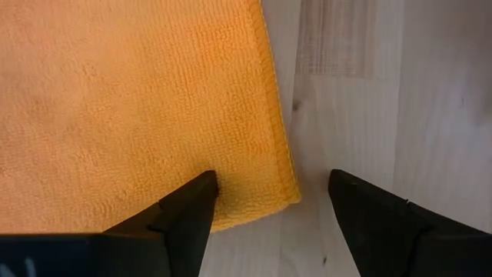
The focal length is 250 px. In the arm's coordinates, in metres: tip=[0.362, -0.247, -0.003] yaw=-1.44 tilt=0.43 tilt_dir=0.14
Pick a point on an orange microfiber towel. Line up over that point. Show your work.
Orange microfiber towel: at (139, 95)
Spot straight below the gripper: (271, 184)
Gap right in the image ≈ -0.058 m
Gap up in the image ≈ 0.039 m
Image right, in the arm's axes = (cos(yaw), sin(yaw)) = (cos(-1.44), sin(-1.44)) = (0.130, -0.991)
Image up, in the arm's axes = (-sin(yaw), cos(yaw)) = (0.991, 0.130)
Move = gap right × image right + gap up × image up = -0.058 × (0.130, -0.991) + 0.039 × (0.991, 0.130) = (0.031, 0.063) m
New position = tip + move = (0.362, -0.247) + (0.031, 0.063) = (0.393, -0.184) m
Length of the move = √(0.031² + 0.063²) = 0.070 m
Lined up before the move (within 0.02 m)? 0.070 ≥ 0.02, so no
